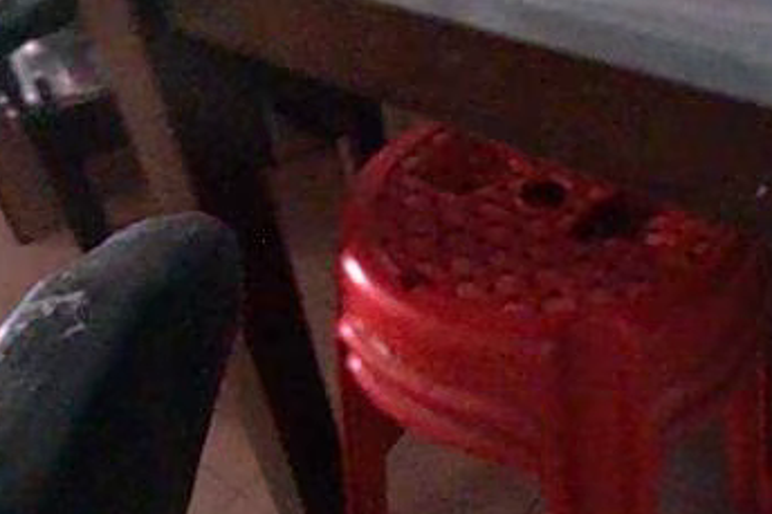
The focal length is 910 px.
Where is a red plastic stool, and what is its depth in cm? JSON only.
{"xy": [541, 322], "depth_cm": 51.7}
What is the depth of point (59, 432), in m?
0.063
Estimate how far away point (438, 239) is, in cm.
58.8
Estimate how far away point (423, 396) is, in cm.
55.6
